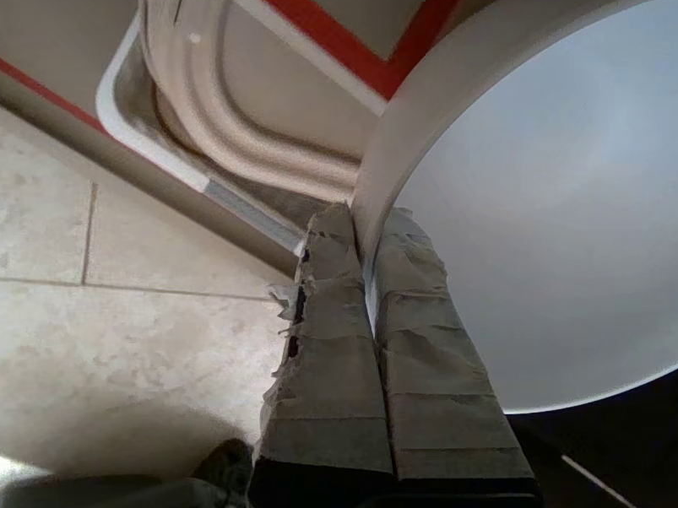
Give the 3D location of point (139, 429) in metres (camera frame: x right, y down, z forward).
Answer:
(-0.247, 0.218, 0.667)

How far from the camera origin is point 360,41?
0.16m

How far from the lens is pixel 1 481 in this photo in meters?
0.61

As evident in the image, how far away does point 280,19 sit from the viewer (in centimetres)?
15.3

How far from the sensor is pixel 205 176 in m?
0.36

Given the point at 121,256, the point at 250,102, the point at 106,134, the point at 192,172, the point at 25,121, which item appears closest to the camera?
the point at 250,102

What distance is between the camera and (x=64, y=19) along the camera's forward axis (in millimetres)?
478

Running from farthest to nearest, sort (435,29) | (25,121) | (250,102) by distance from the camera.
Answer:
(25,121) > (250,102) > (435,29)

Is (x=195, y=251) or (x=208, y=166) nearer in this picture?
(x=208, y=166)

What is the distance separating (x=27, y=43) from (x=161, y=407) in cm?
42.9

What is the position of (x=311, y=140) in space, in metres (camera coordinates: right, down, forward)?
(-0.014, -0.053, 0.259)

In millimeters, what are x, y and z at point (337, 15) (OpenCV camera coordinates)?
(-1, -67, 154)

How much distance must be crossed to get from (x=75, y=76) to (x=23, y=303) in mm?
258

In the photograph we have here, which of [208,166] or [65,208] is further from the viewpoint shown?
[65,208]

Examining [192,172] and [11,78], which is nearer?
[192,172]

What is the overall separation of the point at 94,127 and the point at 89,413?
0.34 m

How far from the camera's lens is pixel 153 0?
9.57 inches

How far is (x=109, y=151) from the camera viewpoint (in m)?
0.51

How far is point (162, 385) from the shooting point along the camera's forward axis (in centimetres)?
66.5

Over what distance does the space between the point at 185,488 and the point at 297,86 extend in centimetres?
39.5

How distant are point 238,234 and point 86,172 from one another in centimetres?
15.3

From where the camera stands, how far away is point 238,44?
23.8 cm

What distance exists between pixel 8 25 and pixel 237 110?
0.35 metres
